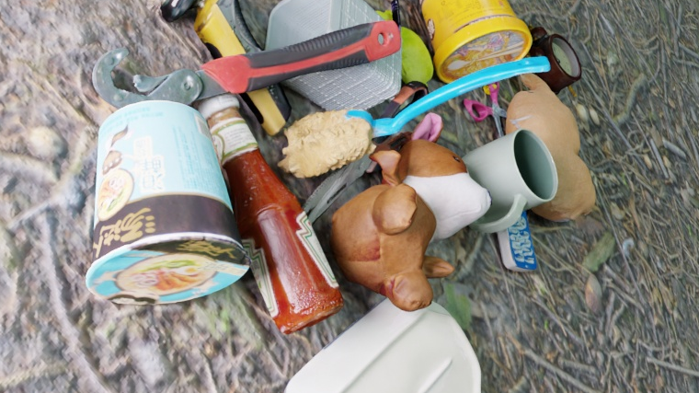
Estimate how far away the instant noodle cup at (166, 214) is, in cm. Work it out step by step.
Edges: (166, 101), (166, 303)
Actual size across the view ≈ 14.4 cm
Size in pixels = 303 − 101 = 202 px
Focal length ≈ 840 px
Distance = focal length × actual size ÷ size in pixels = 840 × 14.4 ÷ 202 = 59.9 cm
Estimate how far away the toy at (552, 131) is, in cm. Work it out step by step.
Edges: (522, 74), (571, 220)
Actual size across the view ≈ 19.7 cm
Size in pixels = √((571 − 522)² + (220 − 74)²) = 154 px
Distance = focal length × actual size ÷ size in pixels = 840 × 19.7 ÷ 154 = 107.5 cm
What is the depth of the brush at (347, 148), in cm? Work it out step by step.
Edges: (281, 168), (542, 56)
Actual size across the view ≈ 25.1 cm
Size in pixels = √((542 − 281)² + (168 − 56)²) = 284 px
Distance = focal length × actual size ÷ size in pixels = 840 × 25.1 ÷ 284 = 74.2 cm
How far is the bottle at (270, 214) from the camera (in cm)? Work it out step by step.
Edges: (230, 95), (312, 324)
Actual size across the view ≈ 20.0 cm
Size in pixels = √((312 − 230)² + (324 − 95)²) = 243 px
Distance = focal length × actual size ÷ size in pixels = 840 × 20.0 ÷ 243 = 69.1 cm
